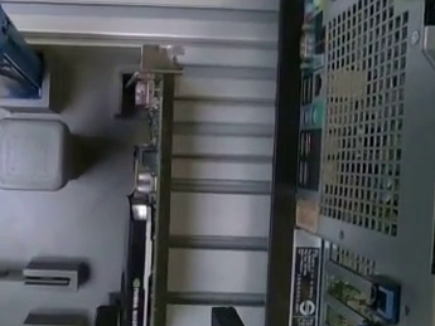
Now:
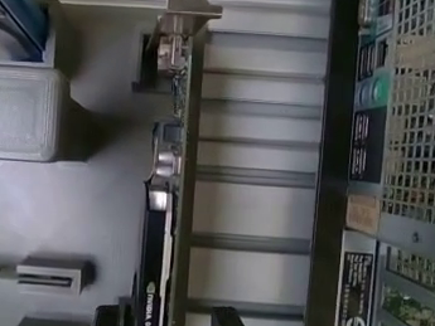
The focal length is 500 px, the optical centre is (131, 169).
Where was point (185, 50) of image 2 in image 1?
[157, 92]
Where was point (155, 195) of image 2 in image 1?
[137, 208]
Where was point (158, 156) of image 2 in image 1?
[138, 176]
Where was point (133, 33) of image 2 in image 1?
[113, 71]
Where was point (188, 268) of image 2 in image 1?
[167, 266]
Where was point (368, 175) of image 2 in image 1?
[310, 184]
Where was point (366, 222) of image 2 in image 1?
[309, 222]
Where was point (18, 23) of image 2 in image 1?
[20, 71]
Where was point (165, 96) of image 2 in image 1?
[143, 121]
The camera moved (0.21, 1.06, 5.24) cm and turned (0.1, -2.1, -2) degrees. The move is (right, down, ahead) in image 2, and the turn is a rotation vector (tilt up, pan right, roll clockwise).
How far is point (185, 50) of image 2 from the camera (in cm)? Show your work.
Same point in image 1: (157, 92)
Lens distortion: small
Without the rotation = (157, 92) rotated by (-0.1, 2.1, 2) degrees = (178, 94)
Disparity in y = 94 − 50 = 44 px
Pixels from centre = 94 − 169 = -75 px
Depth = (focal length × move down − pixels from centre × move ahead) ÷ disparity = (500 × 1.06 − (-75) × 5.24) ÷ 44 = (530 − (-393)) ÷ 44 = 923 ÷ 44 = 21.0 cm
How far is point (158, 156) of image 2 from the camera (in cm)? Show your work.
Same point in image 1: (138, 176)
Lens distortion: small
Without the rotation = (138, 176) rotated by (-0.1, 2.1, 2) degrees = (156, 177)
Disparity in y = 177 − 156 = 21 px
Pixels from centre = 177 − 169 = 8 px
Depth = (focal length × move down − pixels from centre × move ahead) ÷ disparity = (500 × 1.06 − 8 × 5.24) ÷ 21 = (530 − 41.92) ÷ 21 = 488.08 ÷ 21 = 23.2 cm
